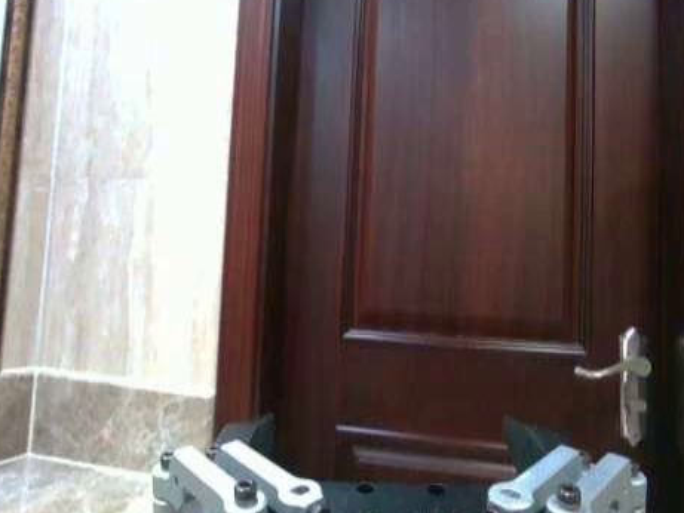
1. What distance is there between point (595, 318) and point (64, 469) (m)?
Estimated: 0.957 meters.
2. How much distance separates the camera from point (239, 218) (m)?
0.865 meters.
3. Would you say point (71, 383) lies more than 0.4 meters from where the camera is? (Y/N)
Y
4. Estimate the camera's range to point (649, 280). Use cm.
It's roughly 80.5 centimeters from the lens.
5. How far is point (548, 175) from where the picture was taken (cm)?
86.4 centimeters, roughly.
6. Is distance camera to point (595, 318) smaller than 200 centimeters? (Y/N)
Y
